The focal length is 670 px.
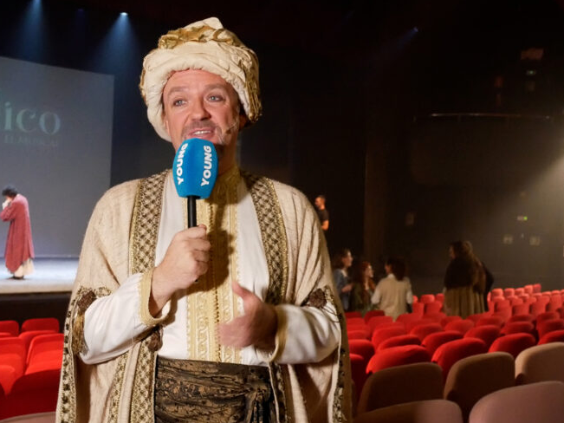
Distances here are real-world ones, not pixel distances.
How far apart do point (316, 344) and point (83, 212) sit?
9.83 metres

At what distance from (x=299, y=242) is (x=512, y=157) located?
14.0 m

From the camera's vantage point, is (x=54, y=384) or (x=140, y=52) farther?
(x=140, y=52)

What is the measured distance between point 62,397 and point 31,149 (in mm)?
9317

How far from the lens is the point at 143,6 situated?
32.6 feet

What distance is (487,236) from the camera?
1586 centimetres

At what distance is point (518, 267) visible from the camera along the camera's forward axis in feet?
51.7

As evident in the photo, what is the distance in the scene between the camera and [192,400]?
124 cm

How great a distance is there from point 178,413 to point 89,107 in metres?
9.86

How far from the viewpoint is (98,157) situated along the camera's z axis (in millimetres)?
10632

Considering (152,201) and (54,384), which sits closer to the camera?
(152,201)

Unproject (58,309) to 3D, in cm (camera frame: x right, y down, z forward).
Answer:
(-269, 117, 798)

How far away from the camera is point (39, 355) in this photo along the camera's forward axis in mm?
3594

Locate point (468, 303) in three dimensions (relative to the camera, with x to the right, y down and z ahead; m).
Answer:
(1.84, 0.91, 6.67)

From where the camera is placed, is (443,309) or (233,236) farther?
(443,309)

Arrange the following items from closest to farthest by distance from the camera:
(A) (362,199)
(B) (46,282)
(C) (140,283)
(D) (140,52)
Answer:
1. (C) (140,283)
2. (B) (46,282)
3. (D) (140,52)
4. (A) (362,199)

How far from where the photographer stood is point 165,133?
4.63 ft

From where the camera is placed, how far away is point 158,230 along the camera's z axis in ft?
4.44

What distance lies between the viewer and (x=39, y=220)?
10.1 metres

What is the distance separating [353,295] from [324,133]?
5.58 m

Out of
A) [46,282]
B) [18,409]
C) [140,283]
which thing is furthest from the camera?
[46,282]

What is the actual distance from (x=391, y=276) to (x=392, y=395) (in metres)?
4.58

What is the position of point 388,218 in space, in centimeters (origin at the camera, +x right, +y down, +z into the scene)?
(223, 13, 1406)
